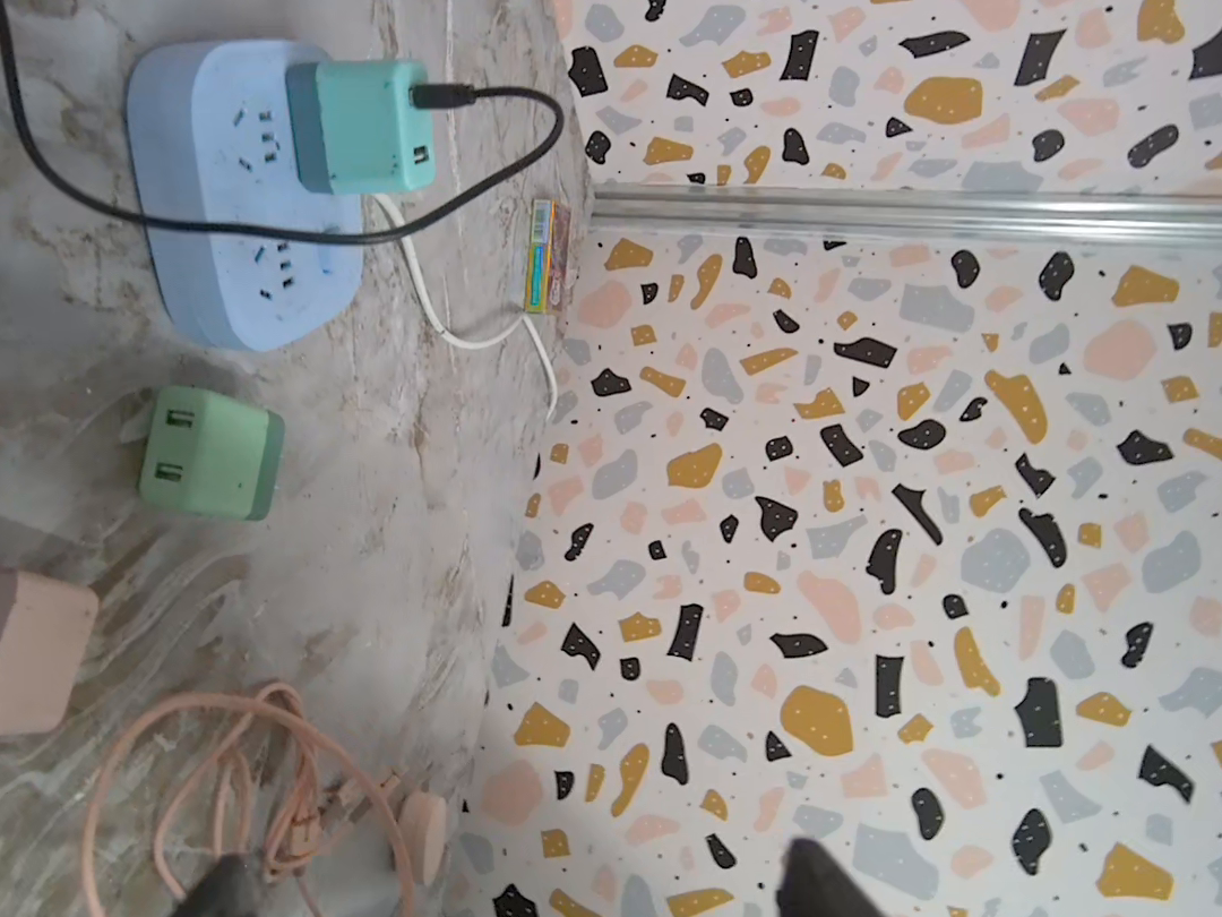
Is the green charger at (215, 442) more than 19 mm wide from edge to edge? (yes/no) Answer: yes
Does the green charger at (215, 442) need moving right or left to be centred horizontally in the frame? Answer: right
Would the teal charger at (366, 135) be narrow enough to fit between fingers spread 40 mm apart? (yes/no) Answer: no
